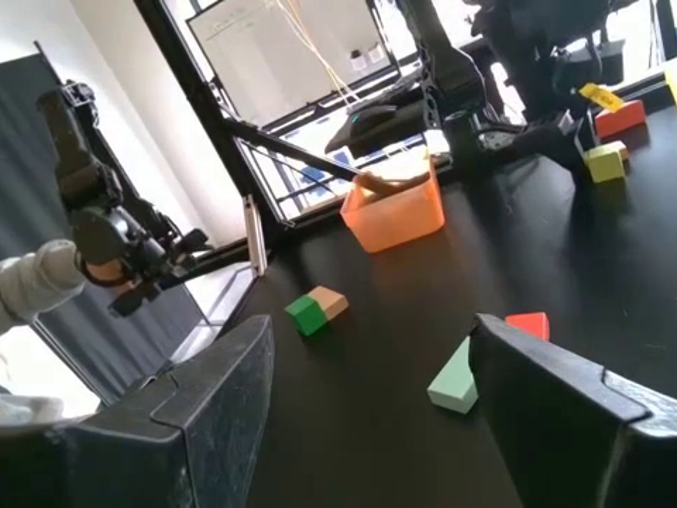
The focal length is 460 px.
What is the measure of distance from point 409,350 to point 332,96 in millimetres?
3070

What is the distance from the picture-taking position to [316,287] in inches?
23.97

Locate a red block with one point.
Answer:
[528, 328]

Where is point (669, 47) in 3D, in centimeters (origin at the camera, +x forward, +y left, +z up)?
(222.9, -160.2, 100.2)

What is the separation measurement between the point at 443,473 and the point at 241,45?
335.6 centimetres

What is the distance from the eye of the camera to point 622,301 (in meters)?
0.345

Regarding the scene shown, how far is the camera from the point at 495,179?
2.169 feet

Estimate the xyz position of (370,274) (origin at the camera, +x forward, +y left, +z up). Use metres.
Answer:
(0.569, -0.039, -0.025)

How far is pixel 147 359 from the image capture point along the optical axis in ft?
8.180

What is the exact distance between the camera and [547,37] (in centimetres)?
41.9

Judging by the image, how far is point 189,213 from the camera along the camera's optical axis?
11.376 ft

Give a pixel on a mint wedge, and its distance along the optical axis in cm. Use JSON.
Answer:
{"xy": [452, 378], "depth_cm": 32.9}

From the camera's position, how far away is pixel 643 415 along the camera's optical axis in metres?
0.061

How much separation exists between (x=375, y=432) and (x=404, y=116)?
905 mm

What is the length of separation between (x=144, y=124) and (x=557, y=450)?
11.971 feet

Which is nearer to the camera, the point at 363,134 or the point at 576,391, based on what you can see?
the point at 576,391

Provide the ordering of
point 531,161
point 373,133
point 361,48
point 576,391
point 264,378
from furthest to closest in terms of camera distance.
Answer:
point 361,48, point 373,133, point 531,161, point 264,378, point 576,391

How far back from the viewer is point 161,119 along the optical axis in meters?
3.267

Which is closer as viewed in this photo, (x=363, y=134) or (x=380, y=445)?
(x=380, y=445)
